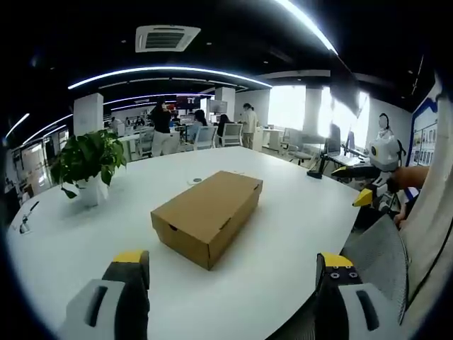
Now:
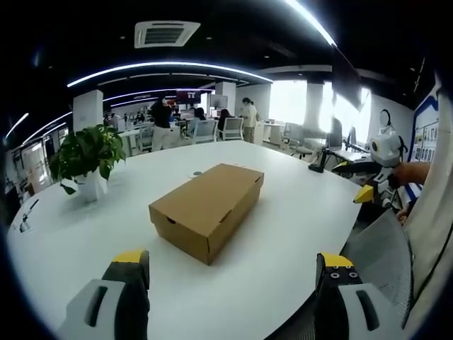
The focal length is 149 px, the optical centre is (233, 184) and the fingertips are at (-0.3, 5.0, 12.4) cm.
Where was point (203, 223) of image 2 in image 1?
[204, 230]
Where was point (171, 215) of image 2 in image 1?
[173, 222]
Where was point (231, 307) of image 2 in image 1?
[231, 310]
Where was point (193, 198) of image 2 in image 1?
[194, 206]
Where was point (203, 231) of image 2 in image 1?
[204, 238]
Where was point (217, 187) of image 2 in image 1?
[217, 195]
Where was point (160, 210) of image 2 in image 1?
[162, 216]
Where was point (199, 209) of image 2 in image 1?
[200, 216]
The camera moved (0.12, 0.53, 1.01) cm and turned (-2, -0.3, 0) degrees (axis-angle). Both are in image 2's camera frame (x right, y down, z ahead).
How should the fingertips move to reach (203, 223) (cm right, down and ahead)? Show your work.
Same point in image 1: (204, 230)
Lens distortion: small
Corrected for the turn = (204, 230) rotated by (2, 0.3, 0) degrees = (205, 224)
Disparity in x = 205 − 203 = 2 px, too small to triangulate
Estimated depth ≈ 24.4 cm
Right of the camera ≈ -5.1 cm
Down from the camera ≈ 6.6 cm
Offset = (right, down, depth) − fingertips = (-5.1, 6.6, 24.4) − (-0.3, 5.0, 12.4) = (-4.8, 1.6, 12.0) cm
If I closed now, would that point be between the fingertips? no
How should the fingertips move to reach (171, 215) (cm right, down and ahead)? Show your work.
Same point in image 1: (173, 222)
Lens distortion: small
Corrected for the turn = (173, 222) rotated by (2, 0.3, 0) degrees = (174, 216)
Disparity in x = 174 − 171 = 3 px, too small to triangulate
Estimated depth ≈ 25.5 cm
Right of the camera ≈ -11.4 cm
Down from the camera ≈ 5.7 cm
Offset = (right, down, depth) − fingertips = (-11.4, 5.7, 25.5) − (-0.3, 5.0, 12.4) = (-11.1, 0.7, 13.1) cm
If I closed now, would that point be between the fingertips? no
